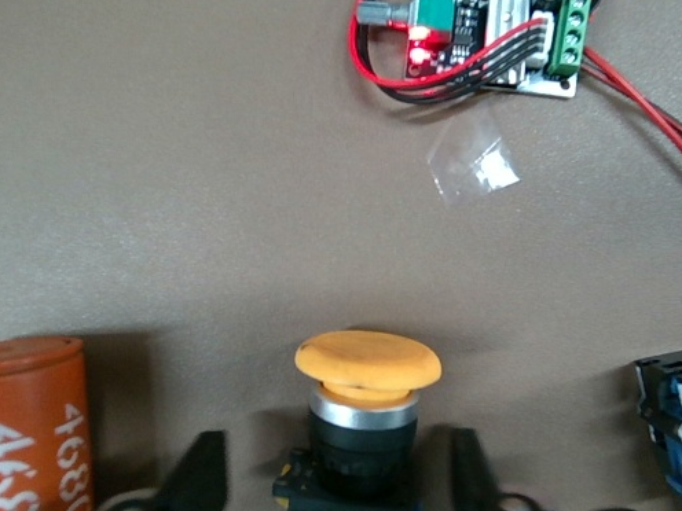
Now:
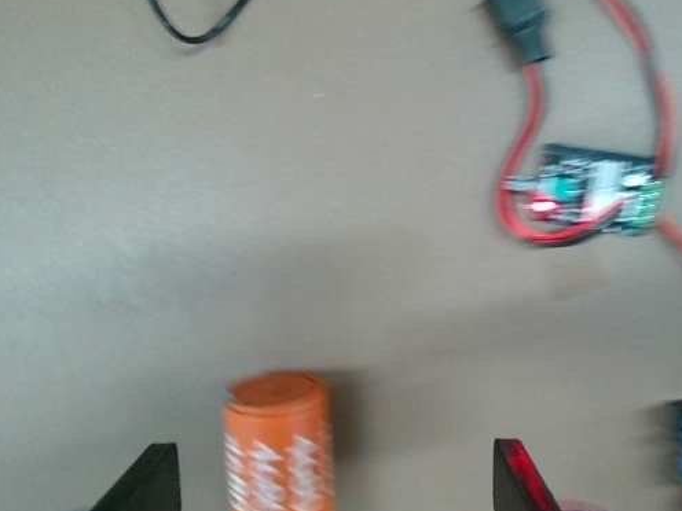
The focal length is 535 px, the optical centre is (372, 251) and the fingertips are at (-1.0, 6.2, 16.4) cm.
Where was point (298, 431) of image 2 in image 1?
out of view
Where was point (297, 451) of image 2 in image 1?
out of view
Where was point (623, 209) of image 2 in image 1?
[539, 42]
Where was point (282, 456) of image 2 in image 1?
out of view
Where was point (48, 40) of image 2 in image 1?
out of view
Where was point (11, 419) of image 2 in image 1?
out of view
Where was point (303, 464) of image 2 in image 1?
out of view
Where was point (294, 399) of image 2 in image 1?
[10, 360]
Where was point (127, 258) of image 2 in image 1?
out of view
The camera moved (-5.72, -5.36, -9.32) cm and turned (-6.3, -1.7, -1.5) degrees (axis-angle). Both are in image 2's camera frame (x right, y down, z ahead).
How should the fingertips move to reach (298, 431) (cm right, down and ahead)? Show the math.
Same point in image 1: out of view, so can't triangulate
Depth ≈ 22.8 cm
Right of the camera = (x - centre x) × depth / focal length = (298 - 372) × 22.8 / 535 = -3.2 cm
Down from the camera = (y - centre y) × depth / focal length = (431 - 251) × 22.8 / 535 = 7.7 cm
Offset = (right, down, depth) - fingertips = (-3.2, 7.7, 22.8) - (-1.0, 6.2, 16.4) = (-2.2, 1.5, 6.4) cm
Between the fingers? no
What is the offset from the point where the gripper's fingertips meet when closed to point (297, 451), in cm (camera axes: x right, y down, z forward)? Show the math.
Same point in image 1: out of view, so can't triangulate
Depth ≈ 22.9 cm
Right of the camera = (x - centre x) × depth / focal length = (297 - 372) × 22.9 / 535 = -3.2 cm
Down from the camera = (y - centre y) × depth / focal length = (451 - 251) × 22.9 / 535 = 8.6 cm
Offset = (right, down, depth) - fingertips = (-3.2, 8.6, 22.9) - (-1.0, 6.2, 16.4) = (-2.2, 2.4, 6.5) cm
Between the fingers? no
